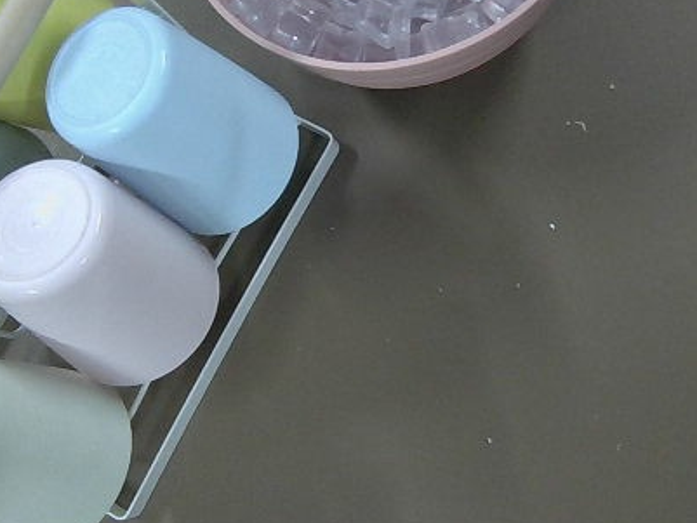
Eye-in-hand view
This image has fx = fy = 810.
Comparing how far the spot at pixel <355, 311> and the spot at pixel <141, 157> are from the camera, the nearer is the spot at pixel <141, 157>.
Comparing the spot at pixel <235, 94> and the spot at pixel <339, 365>, the more distant object is the spot at pixel <339, 365>.
Checking the spot at pixel <480, 360> against the spot at pixel <162, 52>, the farther from the camera turns out to be the spot at pixel <480, 360>.
